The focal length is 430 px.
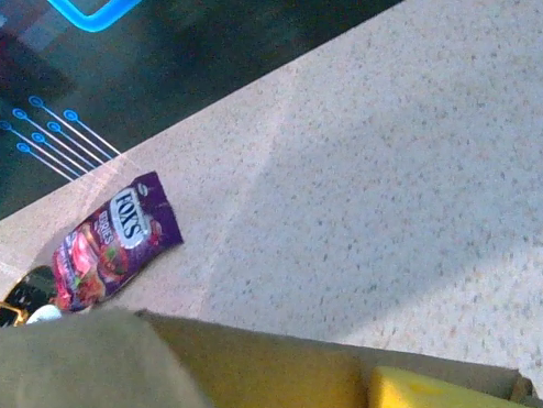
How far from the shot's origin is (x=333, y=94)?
42.0 cm

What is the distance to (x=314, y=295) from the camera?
32.0 centimetres

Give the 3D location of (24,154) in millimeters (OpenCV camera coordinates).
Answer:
(-358, -72, 605)

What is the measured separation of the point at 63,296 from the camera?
18.39 inches

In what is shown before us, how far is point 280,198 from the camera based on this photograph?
15.33 inches

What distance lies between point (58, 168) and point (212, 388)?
2.149 ft

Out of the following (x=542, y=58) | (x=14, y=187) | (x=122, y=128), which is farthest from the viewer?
(x=14, y=187)

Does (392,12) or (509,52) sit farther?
(392,12)

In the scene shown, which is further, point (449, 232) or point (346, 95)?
point (346, 95)

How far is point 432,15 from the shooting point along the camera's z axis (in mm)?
401

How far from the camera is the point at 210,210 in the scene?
1.424ft

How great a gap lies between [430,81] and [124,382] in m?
0.365

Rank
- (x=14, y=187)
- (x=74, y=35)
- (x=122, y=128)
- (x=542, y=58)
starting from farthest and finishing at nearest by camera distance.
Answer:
(x=14, y=187), (x=122, y=128), (x=74, y=35), (x=542, y=58)

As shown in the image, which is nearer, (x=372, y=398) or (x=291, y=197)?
(x=372, y=398)

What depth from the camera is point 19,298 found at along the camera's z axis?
0.519 metres

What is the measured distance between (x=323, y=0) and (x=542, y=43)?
0.643ft

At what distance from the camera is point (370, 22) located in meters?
0.444

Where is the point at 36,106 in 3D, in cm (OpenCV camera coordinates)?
(-29.8, -12.5, 53.4)

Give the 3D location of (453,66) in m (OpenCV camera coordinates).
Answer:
(0.145, -0.109, 0.359)

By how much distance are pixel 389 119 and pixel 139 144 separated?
355 millimetres

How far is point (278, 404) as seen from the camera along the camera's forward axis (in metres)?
0.071

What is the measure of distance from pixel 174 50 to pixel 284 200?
0.220 m

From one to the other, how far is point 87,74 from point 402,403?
1.710ft
